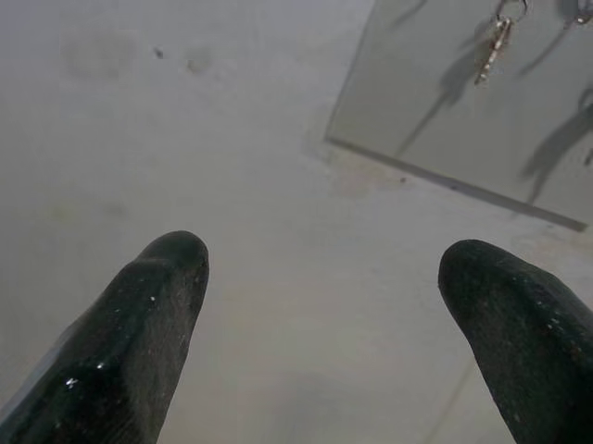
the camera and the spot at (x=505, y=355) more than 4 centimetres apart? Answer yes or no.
yes
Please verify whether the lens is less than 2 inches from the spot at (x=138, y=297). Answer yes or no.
no
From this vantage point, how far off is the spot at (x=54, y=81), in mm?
399 millimetres
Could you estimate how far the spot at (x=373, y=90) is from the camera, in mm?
367 millimetres
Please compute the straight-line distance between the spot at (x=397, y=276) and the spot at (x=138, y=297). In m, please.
0.401 metres
